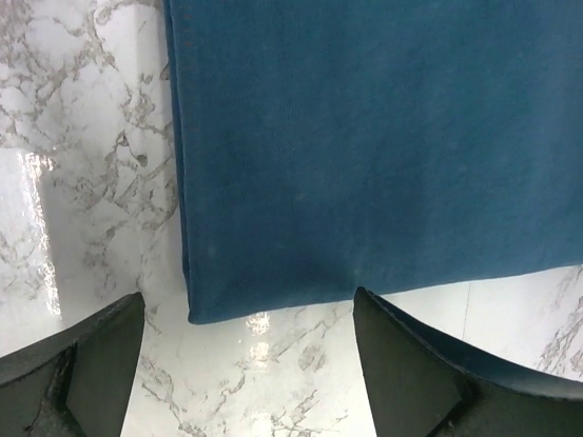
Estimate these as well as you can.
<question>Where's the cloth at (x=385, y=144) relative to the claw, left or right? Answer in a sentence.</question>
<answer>I'm going with right.</answer>
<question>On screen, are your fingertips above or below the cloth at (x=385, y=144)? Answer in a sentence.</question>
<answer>In the camera image, the fingertips are below the cloth at (x=385, y=144).</answer>
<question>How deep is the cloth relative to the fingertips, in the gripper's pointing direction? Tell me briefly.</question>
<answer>The cloth: 1.9 in.</answer>
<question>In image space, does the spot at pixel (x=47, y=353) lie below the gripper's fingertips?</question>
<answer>Yes.</answer>
